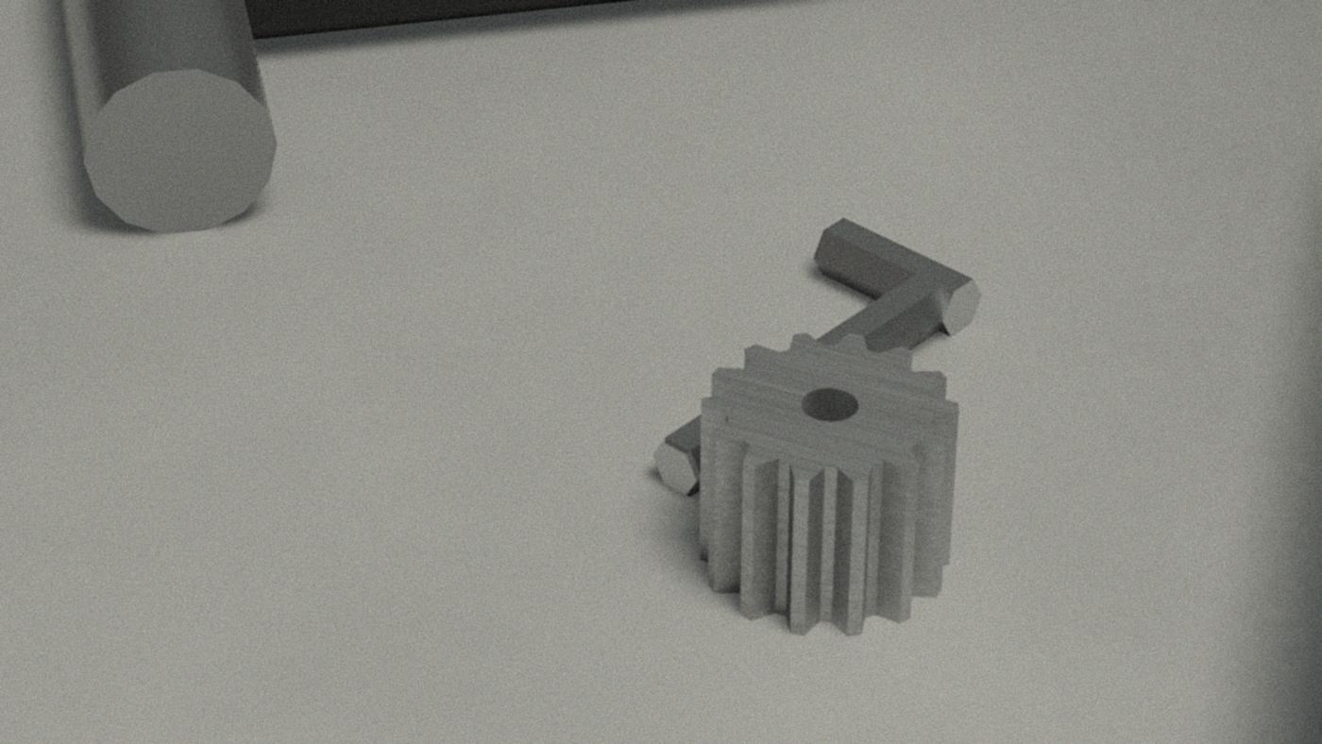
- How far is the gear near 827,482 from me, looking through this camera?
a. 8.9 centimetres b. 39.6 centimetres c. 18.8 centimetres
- b
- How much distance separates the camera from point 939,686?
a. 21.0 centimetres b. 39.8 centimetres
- b
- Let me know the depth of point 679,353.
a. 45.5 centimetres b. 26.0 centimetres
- a
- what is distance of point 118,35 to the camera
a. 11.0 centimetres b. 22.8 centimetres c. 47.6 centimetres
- c
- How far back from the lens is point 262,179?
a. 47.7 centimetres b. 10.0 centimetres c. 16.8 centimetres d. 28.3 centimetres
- a
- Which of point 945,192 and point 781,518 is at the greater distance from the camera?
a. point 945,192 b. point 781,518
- a
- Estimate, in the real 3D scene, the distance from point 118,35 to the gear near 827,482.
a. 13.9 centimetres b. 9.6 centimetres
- a
